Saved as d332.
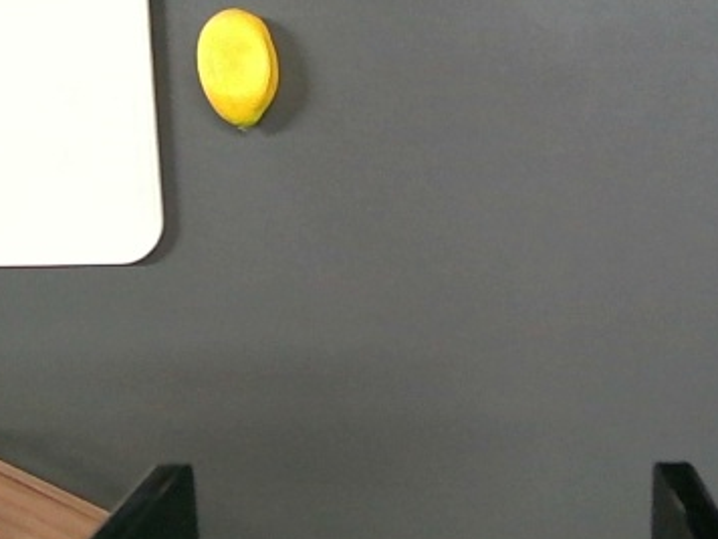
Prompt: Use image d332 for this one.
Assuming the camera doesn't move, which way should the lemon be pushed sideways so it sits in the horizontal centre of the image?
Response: Right.

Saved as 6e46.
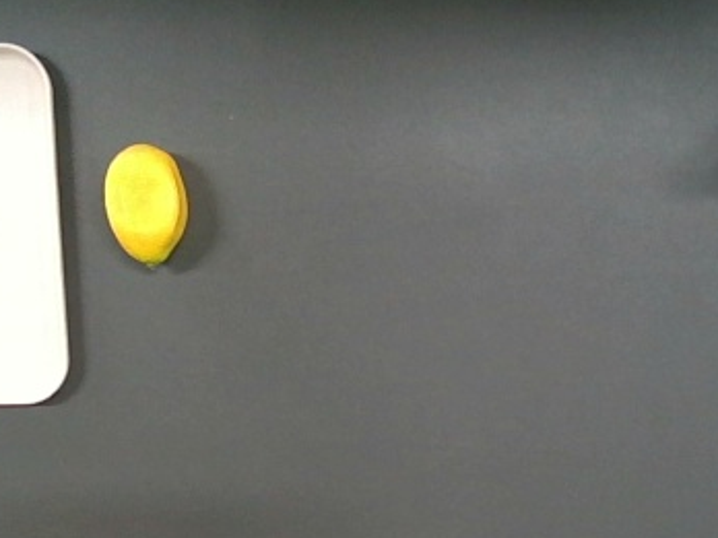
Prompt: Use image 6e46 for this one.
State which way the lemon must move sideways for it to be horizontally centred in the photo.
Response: Right.

